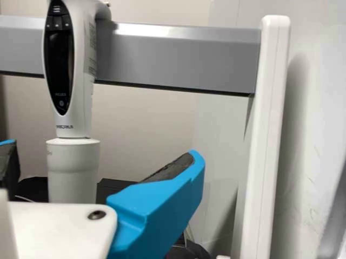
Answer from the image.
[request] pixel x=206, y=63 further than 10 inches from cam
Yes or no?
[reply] No
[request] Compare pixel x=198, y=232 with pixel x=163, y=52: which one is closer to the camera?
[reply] Pixel x=163, y=52
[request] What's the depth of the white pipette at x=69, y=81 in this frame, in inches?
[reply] About 6.5 inches
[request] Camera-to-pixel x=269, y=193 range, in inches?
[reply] About 6.5 inches
